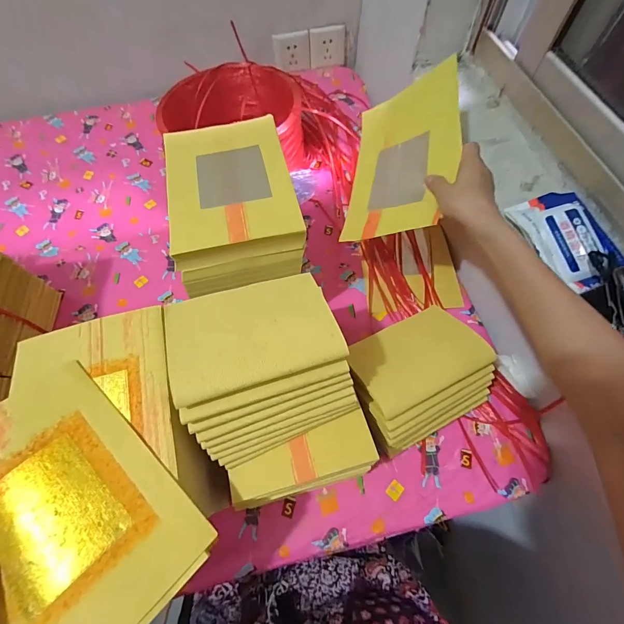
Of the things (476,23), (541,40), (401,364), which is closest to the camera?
(401,364)

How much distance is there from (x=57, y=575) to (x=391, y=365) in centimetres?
36.1

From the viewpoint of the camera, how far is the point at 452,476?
1.445 ft

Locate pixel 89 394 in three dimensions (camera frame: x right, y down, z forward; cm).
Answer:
(-22.2, 8.3, 32.9)

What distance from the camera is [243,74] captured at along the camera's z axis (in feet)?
2.171

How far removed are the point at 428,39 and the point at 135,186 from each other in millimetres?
619

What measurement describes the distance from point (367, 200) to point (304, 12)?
551 mm

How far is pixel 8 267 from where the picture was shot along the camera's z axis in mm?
467

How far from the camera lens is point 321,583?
19.07 inches

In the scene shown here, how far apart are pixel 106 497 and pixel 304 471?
7.26 inches

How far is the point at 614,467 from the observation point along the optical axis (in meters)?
0.254

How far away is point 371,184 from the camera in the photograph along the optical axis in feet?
1.698

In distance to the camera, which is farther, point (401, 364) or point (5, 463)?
point (401, 364)

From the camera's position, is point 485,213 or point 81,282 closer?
point 485,213

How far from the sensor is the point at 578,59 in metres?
0.457

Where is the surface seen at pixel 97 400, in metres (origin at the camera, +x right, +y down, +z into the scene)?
(-0.214, 0.088, 0.328)

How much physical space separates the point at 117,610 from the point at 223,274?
328mm

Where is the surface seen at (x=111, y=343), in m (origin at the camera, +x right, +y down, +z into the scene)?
(-0.218, 0.034, 0.356)

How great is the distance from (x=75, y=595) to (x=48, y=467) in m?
0.103

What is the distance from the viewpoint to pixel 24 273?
0.493 m

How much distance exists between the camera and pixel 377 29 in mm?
788

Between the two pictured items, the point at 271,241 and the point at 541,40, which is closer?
the point at 271,241

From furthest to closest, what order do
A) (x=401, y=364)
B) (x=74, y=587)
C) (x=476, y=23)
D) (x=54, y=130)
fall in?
1. (x=54, y=130)
2. (x=476, y=23)
3. (x=401, y=364)
4. (x=74, y=587)
